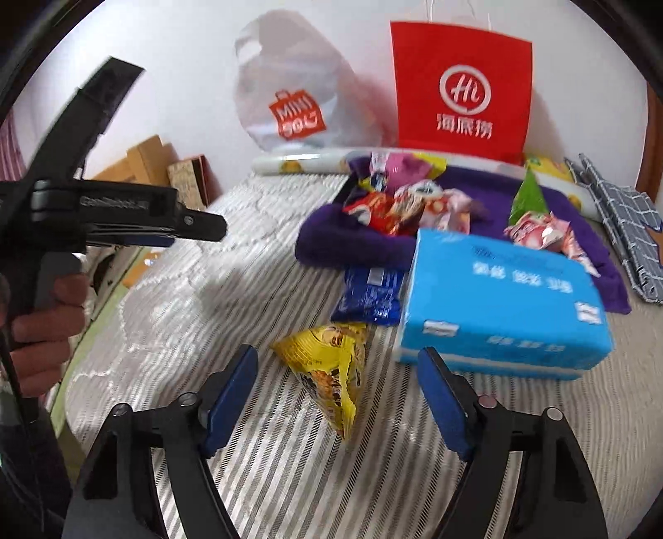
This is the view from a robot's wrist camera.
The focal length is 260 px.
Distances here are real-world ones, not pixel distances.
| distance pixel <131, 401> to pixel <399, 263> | 27 centimetres |
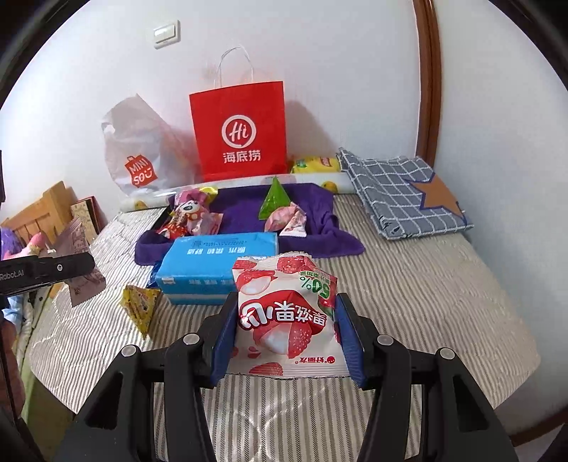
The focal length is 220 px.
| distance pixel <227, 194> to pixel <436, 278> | 45 centimetres |
